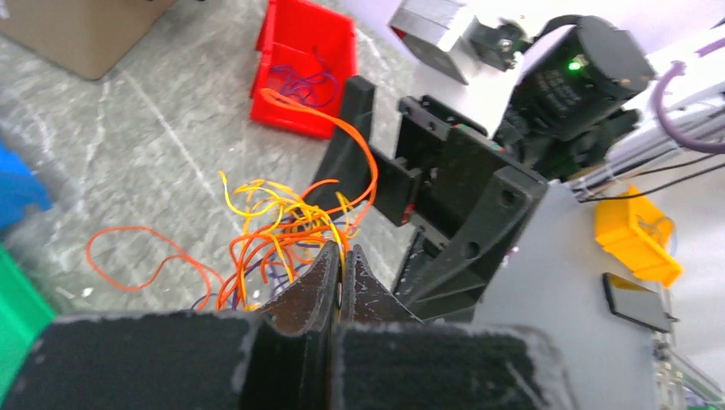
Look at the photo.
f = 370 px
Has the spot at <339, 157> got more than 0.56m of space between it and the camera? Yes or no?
no
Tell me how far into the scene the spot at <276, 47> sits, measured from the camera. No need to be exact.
about 0.53m
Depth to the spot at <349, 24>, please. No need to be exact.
about 0.51m
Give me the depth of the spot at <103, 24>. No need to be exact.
about 0.33m
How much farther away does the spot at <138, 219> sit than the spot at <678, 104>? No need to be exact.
about 0.05m
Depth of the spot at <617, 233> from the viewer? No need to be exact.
about 0.68m
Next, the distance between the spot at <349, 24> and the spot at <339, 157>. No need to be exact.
about 0.35m
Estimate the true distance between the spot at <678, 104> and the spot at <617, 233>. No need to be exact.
about 0.45m
